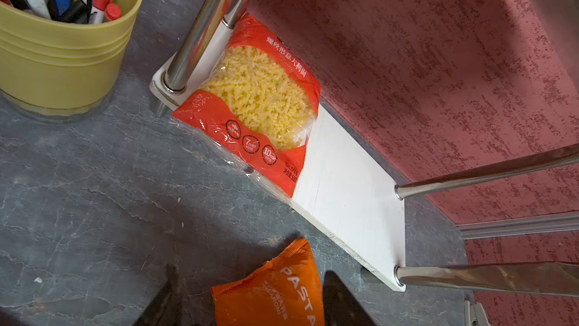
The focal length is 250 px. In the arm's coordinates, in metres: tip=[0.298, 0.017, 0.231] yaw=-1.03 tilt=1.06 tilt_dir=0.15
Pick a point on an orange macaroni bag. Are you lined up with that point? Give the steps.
Orange macaroni bag: at (273, 307)
Spot straight below the gripper: (130, 284)
Offset right in the image ~ 0.139 m
Offset up in the image ~ -0.023 m
Image right, in the arm's axes = (cos(yaw), sin(yaw)) = (cos(-1.03), sin(-1.03)) = (0.515, -0.857)
Image up, in the arm's axes = (-sin(yaw), cos(yaw)) = (0.857, 0.515)
Move = offset right * image right + offset up * image up = 0.139 * (0.515, -0.857) + (-0.023) * (0.857, 0.515) = (0.052, -0.131) m
Goal = tip + move = (0.298, 0.017) + (0.052, -0.131) = (0.350, -0.114) m
Length of the move = sqrt(0.052**2 + (-0.131)**2) = 0.141 m
Lined up (within 0.02 m)? 0.141 >= 0.02, so no
